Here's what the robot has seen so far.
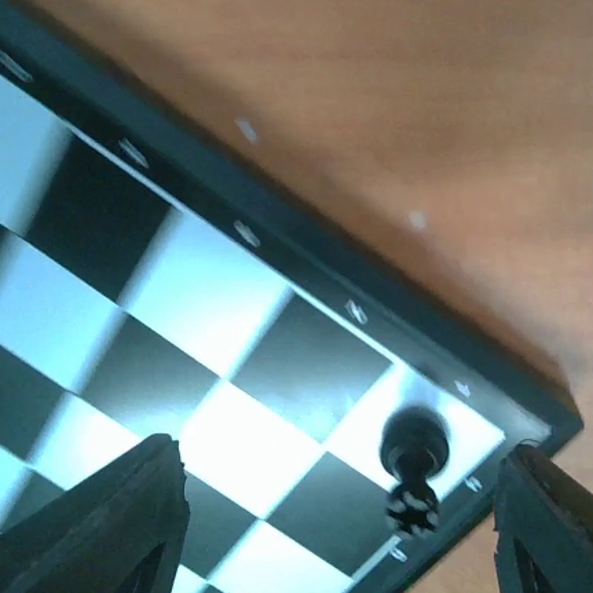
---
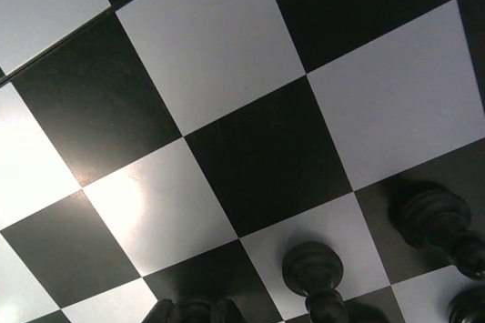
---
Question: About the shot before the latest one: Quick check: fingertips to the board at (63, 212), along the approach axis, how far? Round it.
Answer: approx. 5 cm

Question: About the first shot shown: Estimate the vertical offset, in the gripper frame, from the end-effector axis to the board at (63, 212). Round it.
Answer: 3 cm up

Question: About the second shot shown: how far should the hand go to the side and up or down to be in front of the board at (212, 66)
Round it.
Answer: 0 cm to the right; 6 cm up

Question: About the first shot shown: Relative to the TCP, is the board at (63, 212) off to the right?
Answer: no

